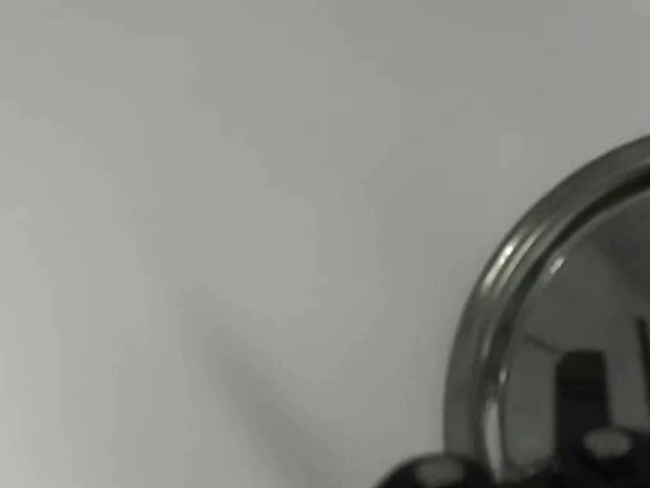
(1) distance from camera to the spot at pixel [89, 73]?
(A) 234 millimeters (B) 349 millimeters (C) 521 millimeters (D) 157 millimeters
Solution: A
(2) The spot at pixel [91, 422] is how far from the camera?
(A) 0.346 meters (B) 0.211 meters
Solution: B
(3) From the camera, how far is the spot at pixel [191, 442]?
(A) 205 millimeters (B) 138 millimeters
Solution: A
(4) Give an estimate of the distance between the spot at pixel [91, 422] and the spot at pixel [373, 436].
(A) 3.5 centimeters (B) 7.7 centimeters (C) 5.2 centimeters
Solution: C
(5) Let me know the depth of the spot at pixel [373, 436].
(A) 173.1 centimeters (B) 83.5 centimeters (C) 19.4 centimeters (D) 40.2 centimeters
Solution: C
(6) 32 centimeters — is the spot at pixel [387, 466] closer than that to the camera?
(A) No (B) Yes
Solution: B
